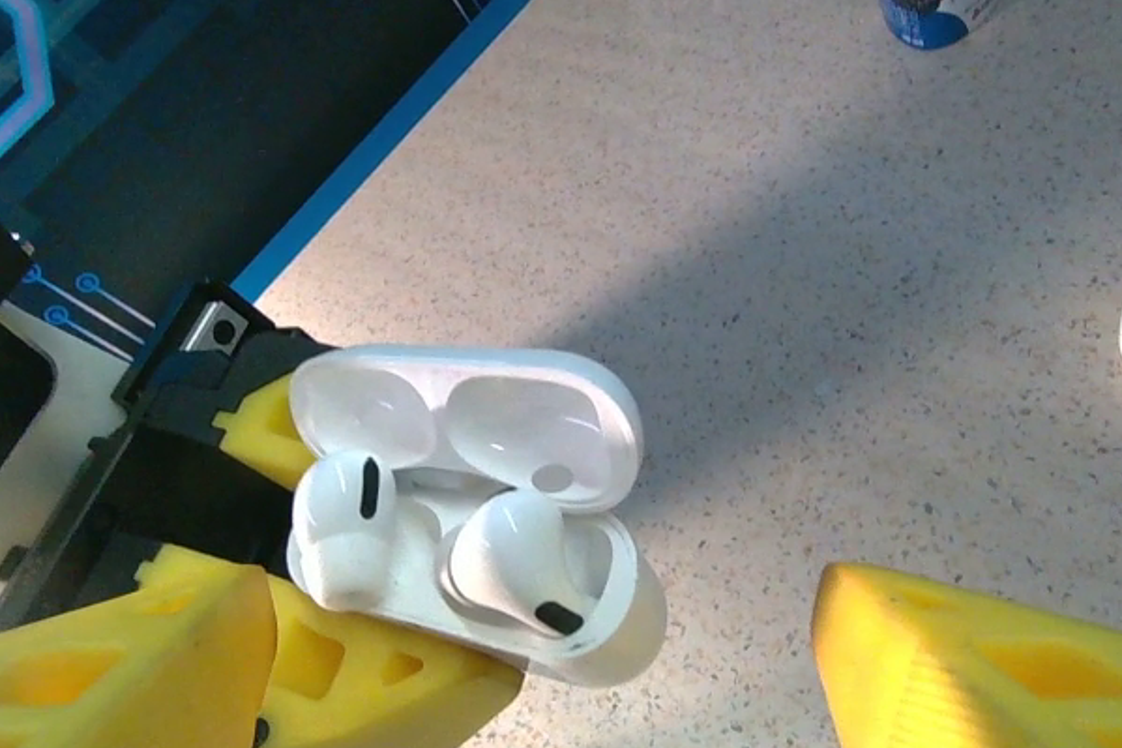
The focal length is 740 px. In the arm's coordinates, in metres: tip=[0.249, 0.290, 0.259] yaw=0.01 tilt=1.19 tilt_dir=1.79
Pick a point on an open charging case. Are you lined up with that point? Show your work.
Open charging case: at (589, 628)
Going straight down, the gripper lands at: (578, 626)
Error right in the image ≈ 0.000 m
Error up in the image ≈ 0.000 m
Image right, in the arm's axes = (cos(yaw), sin(yaw)) = (cos(0.01), sin(0.01)) = (1.000, 0.010)
Image up, in the arm's axes = (-sin(yaw), cos(yaw)) = (-0.010, 1.000)
Move = error right × image right + error up × image up = 0.000 × (1.000, 0.010) + 0.000 × (-0.010, 1.000) = (0.000, 0.000) m
New position = tip + move = (0.249, 0.290) + (0.000, 0.000) = (0.249, 0.290) m
Distance to move = √(0.000² + 0.000²) = 0.000 m
Lined up (within 0.02 m)? 0.000 < 0.02, so yes
